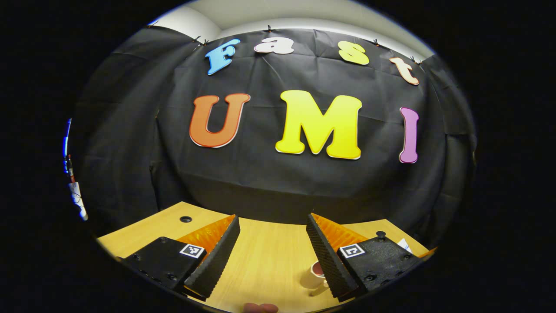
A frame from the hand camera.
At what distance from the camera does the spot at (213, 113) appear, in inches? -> 21.8
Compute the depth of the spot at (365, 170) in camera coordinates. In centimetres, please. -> 48.5
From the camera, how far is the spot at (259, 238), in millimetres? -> 390
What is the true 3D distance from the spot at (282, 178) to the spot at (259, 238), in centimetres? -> 26.2
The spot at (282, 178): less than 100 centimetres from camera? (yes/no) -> yes
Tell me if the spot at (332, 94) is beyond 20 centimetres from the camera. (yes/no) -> yes
